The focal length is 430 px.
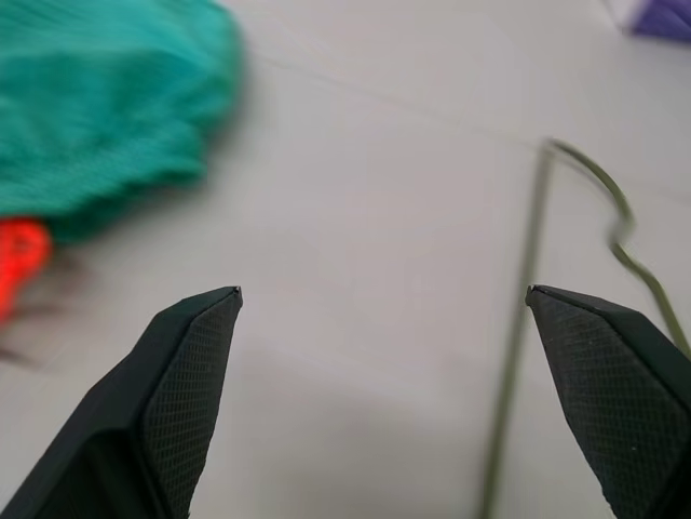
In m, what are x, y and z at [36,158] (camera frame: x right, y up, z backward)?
(-0.123, 0.041, -0.170)

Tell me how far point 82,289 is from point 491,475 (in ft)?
0.531

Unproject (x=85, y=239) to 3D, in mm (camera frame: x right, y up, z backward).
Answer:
(-106, 8, -177)

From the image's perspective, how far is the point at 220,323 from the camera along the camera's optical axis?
0.089 m

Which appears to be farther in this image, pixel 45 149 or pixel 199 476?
pixel 45 149

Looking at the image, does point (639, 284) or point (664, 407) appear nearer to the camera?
point (664, 407)

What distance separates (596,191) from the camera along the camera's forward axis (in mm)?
246

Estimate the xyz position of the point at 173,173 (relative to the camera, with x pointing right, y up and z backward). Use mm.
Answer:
(-71, 37, -181)

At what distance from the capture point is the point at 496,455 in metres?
0.145

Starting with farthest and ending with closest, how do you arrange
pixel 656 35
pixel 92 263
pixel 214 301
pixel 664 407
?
pixel 656 35
pixel 92 263
pixel 214 301
pixel 664 407

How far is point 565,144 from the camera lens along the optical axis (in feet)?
0.884

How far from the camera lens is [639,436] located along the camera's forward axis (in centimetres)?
6.5

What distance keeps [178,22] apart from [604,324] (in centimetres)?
28.2

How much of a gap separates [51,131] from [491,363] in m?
0.206

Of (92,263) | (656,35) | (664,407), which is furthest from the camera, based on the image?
(656,35)

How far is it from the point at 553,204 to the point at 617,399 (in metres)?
0.187

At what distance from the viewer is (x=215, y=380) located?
85 mm

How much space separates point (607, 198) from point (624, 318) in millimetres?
204

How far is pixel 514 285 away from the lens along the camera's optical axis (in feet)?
0.644

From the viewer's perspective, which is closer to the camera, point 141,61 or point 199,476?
point 199,476

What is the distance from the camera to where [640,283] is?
0.207 m

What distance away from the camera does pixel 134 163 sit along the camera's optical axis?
17.8 centimetres

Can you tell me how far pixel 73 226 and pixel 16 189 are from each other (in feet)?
0.074
